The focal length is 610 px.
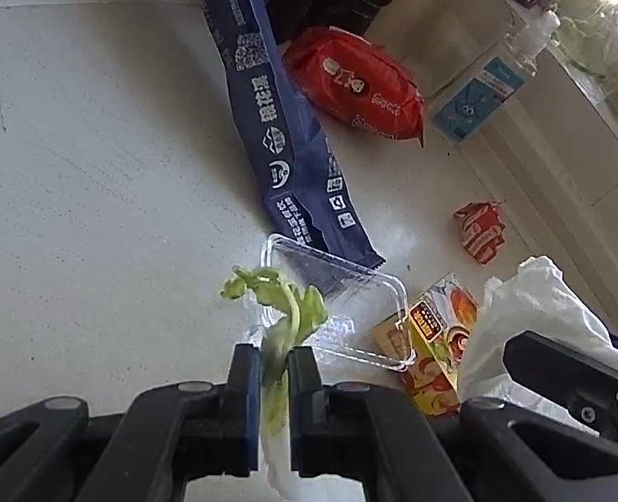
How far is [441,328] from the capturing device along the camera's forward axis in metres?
0.31

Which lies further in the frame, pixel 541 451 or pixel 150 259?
pixel 150 259

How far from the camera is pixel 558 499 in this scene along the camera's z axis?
0.216 feet

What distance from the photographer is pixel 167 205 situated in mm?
289

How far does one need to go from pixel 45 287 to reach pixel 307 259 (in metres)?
0.14

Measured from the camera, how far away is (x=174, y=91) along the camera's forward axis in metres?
0.34

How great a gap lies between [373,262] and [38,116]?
200 millimetres

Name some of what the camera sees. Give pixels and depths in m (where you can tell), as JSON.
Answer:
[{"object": "long blue wrapper", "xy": [268, 105], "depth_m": 0.319}, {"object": "limp green cabbage leaf", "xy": [288, 318]}, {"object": "small red wrapper", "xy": [481, 227], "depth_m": 0.417}, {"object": "clear plastic tray", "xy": [343, 309]}, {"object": "yellow food box", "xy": [429, 338], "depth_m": 0.304}, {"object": "tissue", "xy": [538, 318], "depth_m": 0.200}]

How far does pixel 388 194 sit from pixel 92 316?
23.1 cm

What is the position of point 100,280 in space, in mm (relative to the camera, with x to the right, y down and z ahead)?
(-88, 13, 246)

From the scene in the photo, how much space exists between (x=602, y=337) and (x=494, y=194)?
33.3 centimetres

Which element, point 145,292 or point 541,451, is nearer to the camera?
point 541,451

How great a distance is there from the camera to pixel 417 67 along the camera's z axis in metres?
0.50

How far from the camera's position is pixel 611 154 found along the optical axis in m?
0.46

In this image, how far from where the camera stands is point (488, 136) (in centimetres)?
50.7

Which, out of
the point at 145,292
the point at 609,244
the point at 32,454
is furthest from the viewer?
the point at 609,244

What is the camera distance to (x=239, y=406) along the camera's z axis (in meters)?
0.10

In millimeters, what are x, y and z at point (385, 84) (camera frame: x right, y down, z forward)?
(51, -109, 390)
